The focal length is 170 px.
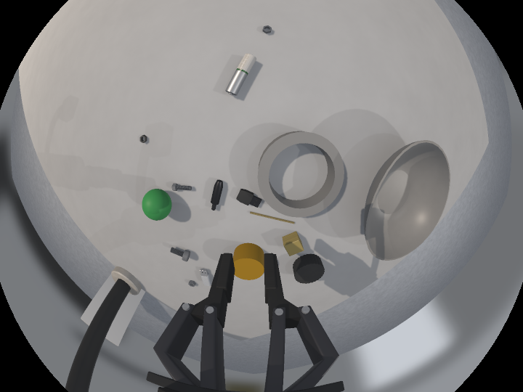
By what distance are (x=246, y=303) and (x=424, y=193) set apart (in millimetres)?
407

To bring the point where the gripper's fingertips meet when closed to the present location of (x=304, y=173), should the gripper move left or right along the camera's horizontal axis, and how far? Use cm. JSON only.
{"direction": "right", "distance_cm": 6.4}

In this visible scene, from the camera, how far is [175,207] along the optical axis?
226 mm

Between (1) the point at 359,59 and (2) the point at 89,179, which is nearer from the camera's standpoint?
(1) the point at 359,59

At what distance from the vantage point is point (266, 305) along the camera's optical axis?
1.051 feet

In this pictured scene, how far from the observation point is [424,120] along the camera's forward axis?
0.543 feet

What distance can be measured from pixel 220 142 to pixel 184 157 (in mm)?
51

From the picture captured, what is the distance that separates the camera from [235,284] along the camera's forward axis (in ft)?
0.95

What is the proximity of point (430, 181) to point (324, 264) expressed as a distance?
235 millimetres

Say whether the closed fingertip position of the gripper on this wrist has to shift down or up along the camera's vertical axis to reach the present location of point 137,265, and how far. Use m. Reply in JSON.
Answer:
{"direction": "down", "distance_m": 0.101}

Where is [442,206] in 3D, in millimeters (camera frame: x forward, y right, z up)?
(168, 295, -17)

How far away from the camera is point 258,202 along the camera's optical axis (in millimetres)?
215

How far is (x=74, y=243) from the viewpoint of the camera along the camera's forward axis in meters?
1.17

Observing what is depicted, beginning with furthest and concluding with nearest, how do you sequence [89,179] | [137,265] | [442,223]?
[442,223]
[137,265]
[89,179]

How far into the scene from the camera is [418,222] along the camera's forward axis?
20.5cm

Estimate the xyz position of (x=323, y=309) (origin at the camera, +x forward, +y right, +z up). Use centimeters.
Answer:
(33.6, 15.0, -27.8)

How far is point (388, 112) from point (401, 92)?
0.142 ft

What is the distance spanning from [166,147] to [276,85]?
155mm

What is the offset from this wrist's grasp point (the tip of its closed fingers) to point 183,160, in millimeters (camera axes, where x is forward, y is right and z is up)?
(70, -89, 99)

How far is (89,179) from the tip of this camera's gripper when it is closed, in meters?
0.34

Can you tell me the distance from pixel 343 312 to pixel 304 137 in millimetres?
2104

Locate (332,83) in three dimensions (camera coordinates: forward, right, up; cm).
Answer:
(16.1, 8.4, 13.4)

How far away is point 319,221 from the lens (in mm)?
233

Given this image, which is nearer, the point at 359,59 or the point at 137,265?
the point at 359,59

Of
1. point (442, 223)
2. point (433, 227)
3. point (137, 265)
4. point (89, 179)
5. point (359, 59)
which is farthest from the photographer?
point (442, 223)

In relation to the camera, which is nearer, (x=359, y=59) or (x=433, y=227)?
(x=359, y=59)

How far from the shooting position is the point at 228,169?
0.20 meters
